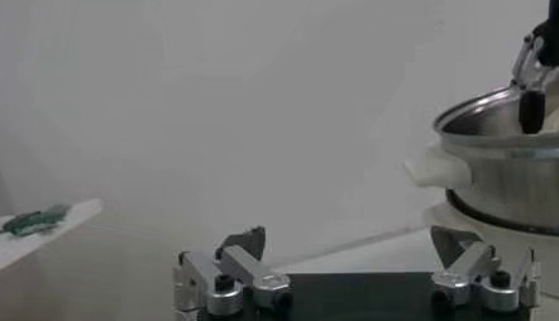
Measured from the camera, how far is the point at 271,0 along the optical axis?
0.663m

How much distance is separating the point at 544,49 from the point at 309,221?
47.9cm

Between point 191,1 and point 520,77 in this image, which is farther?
point 191,1

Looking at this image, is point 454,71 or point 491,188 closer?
point 491,188

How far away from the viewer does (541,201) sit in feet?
0.902

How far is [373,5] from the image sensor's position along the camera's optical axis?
63.9 cm

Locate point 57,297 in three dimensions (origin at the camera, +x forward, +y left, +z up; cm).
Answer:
(85.3, 41.9, -26.0)

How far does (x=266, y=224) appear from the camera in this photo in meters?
0.753

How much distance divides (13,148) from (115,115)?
204 mm

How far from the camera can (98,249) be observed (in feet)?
2.677

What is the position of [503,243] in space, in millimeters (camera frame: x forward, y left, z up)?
(310, -174, -65)

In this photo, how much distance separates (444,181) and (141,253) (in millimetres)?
626

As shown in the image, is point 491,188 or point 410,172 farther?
point 410,172

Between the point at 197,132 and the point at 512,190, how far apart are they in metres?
0.544

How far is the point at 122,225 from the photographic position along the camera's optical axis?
0.797m

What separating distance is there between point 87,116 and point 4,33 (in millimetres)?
194

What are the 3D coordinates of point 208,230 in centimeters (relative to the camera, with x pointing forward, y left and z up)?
(77.3, 12.5, -12.5)

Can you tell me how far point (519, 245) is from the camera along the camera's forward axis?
0.299 m

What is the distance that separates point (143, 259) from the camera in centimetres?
80.6

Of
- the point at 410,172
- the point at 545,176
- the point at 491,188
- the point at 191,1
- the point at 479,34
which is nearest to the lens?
the point at 545,176

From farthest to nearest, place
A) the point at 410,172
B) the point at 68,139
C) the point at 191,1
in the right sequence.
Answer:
the point at 68,139 > the point at 191,1 > the point at 410,172

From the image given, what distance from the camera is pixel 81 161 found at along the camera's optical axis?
77.9cm

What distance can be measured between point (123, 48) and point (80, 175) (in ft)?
0.792
